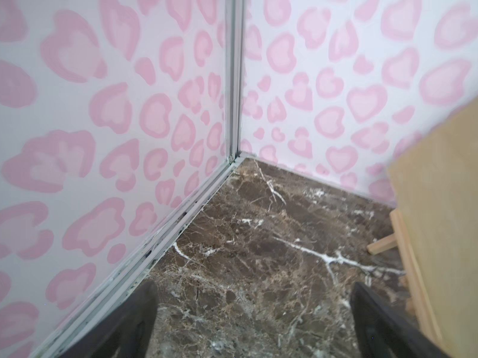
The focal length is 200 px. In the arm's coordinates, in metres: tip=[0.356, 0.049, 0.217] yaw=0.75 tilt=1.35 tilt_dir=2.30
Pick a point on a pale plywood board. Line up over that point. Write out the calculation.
Pale plywood board: pixel (469, 180)
Where the gripper would land: below the picture
Error right in the picture: about 0.284 m
Error up in the picture: about 0.155 m
Picture right, in the arm's axes = (cos(yaw), sin(yaw)) = (cos(0.75), sin(0.75)) = (0.732, 0.682)
Picture up, in the arm's axes = (-sin(yaw), cos(yaw)) = (-0.682, 0.732)
Move = error right * picture right + error up * picture up = 0.284 * (0.732, 0.682) + 0.155 * (-0.682, 0.732) = (0.102, 0.307) m
New position = tip + move = (0.356, 0.049) + (0.102, 0.307) = (0.458, 0.356) m
Length of the move = sqrt(0.102^2 + 0.307^2) = 0.324 m
Lined up before the move (within 0.02 m)? 0.324 >= 0.02, so no
